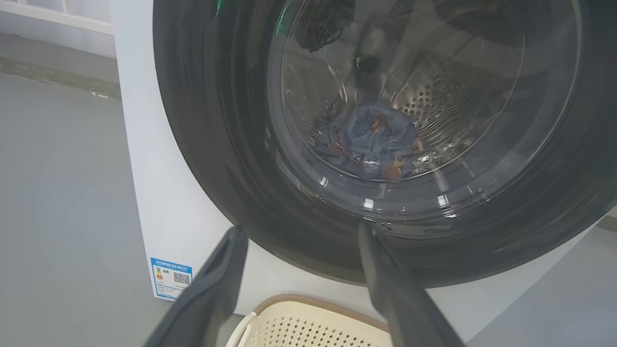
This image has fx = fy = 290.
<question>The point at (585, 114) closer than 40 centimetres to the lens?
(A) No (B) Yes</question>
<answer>B</answer>
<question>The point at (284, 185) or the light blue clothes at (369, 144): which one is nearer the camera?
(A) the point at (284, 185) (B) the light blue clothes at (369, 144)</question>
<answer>A</answer>
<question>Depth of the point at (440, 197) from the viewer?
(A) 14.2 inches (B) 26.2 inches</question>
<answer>A</answer>
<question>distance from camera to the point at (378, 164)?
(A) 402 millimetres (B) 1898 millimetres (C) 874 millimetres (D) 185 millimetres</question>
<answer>A</answer>
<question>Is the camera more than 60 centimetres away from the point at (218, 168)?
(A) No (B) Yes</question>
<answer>A</answer>
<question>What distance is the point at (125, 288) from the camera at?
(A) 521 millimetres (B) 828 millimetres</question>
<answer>A</answer>
